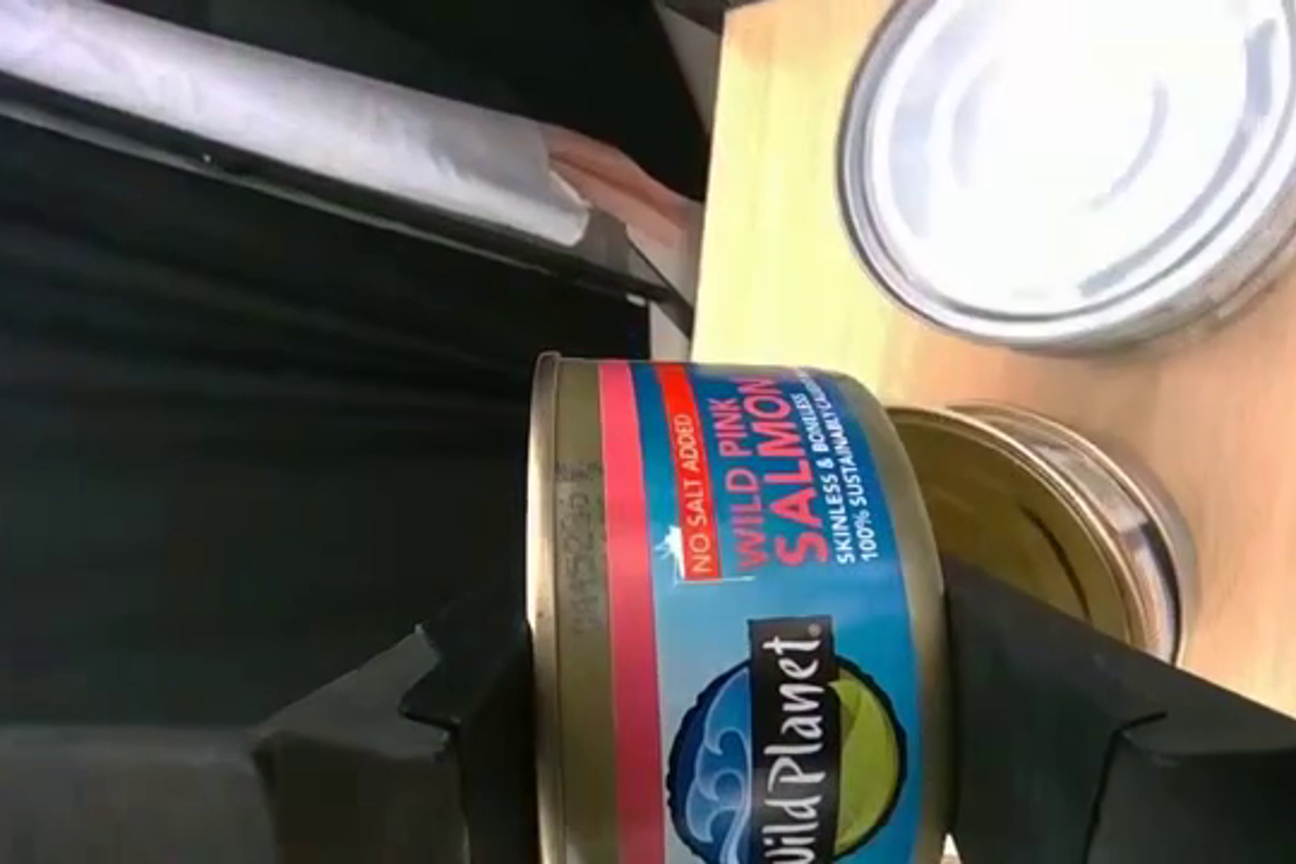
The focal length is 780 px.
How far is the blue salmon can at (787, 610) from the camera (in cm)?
8.1
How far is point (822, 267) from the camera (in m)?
0.248
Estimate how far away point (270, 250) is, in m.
1.011
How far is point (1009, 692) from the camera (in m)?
0.074
